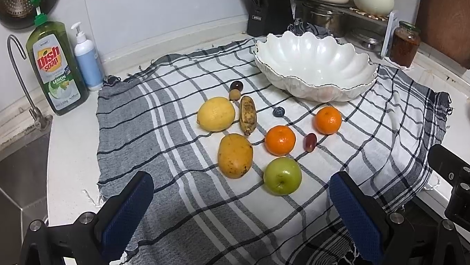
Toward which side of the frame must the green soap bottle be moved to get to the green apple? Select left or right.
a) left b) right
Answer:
b)
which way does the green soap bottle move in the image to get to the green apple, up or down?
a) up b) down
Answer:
b)
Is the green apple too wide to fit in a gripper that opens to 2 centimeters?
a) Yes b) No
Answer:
a)
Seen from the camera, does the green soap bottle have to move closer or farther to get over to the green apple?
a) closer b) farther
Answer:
a)
